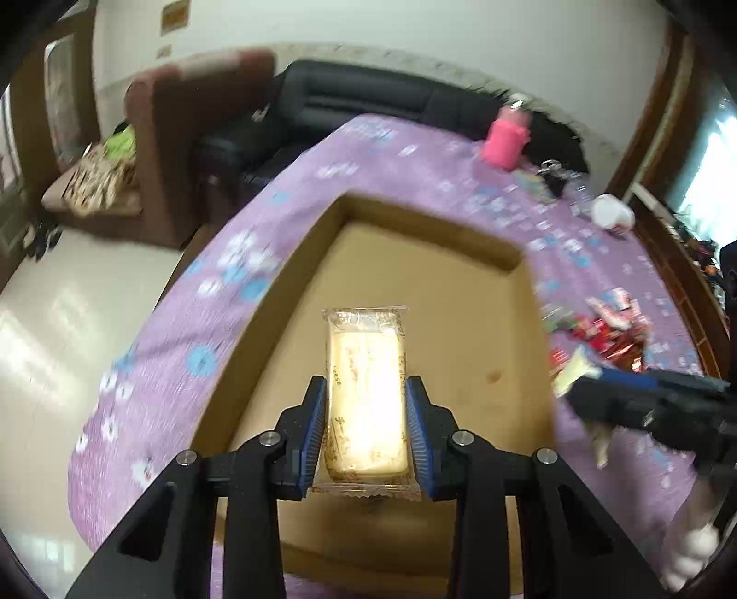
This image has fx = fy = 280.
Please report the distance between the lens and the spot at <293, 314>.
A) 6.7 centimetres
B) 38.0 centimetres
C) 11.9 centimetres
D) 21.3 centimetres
D) 21.3 centimetres
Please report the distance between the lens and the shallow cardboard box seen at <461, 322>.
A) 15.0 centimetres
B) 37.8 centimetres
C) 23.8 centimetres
C) 23.8 centimetres
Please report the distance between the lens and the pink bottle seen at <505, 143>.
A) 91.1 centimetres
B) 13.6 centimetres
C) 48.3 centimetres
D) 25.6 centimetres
C) 48.3 centimetres
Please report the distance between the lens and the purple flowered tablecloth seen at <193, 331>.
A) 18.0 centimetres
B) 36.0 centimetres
A) 18.0 centimetres
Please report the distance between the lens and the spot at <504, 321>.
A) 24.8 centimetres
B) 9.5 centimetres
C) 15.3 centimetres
A) 24.8 centimetres
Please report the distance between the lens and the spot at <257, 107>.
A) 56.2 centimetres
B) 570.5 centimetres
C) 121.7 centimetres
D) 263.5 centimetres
C) 121.7 centimetres
